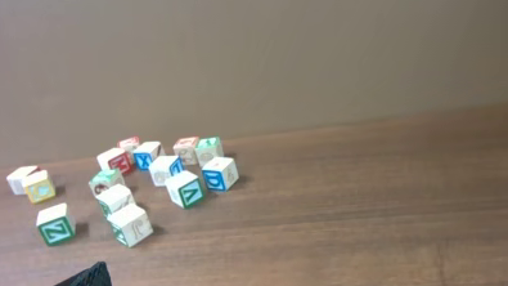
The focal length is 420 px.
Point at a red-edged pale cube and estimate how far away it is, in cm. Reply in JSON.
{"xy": [115, 159], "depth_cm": 58.8}
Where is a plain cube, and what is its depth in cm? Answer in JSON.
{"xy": [129, 222], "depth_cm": 43.3}
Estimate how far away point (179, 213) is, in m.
0.484
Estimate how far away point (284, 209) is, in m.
0.458
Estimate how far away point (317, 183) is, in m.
0.494
